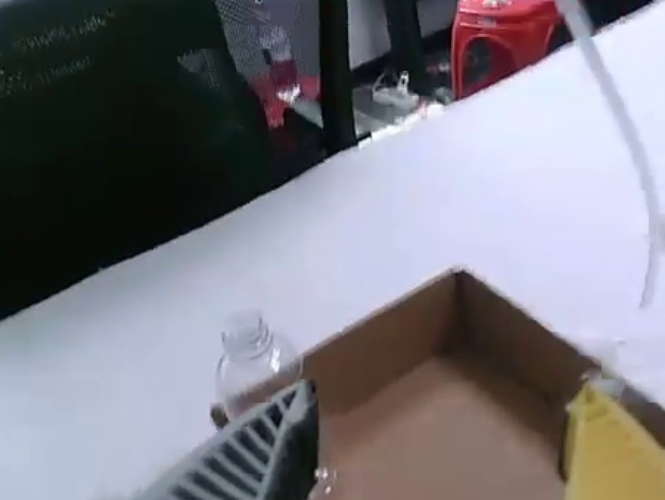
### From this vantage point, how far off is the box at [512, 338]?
about 14.4 inches

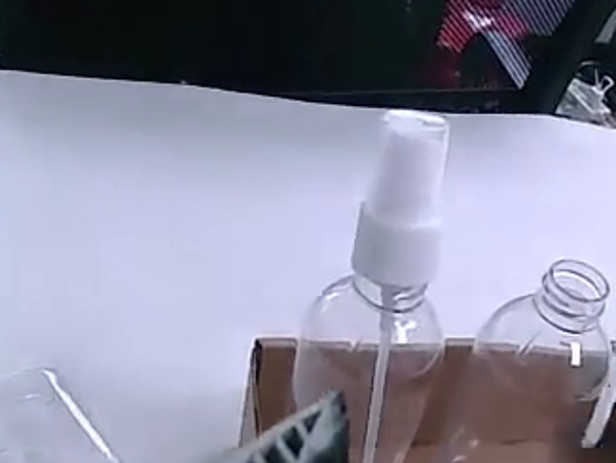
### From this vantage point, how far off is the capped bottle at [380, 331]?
about 10.3 inches

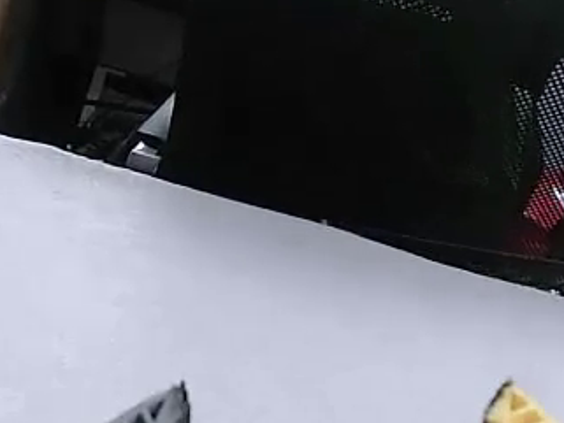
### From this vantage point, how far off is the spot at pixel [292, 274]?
about 18.8 inches

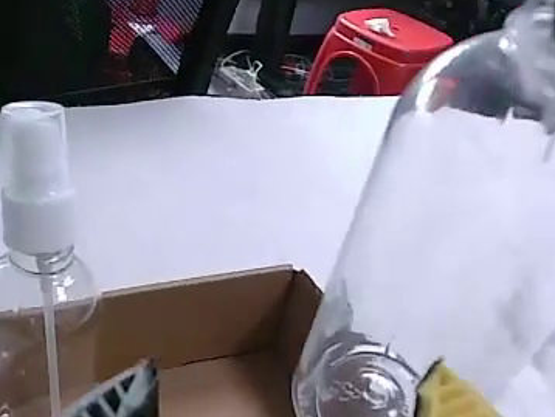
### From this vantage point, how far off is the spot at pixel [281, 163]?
about 21.3 inches

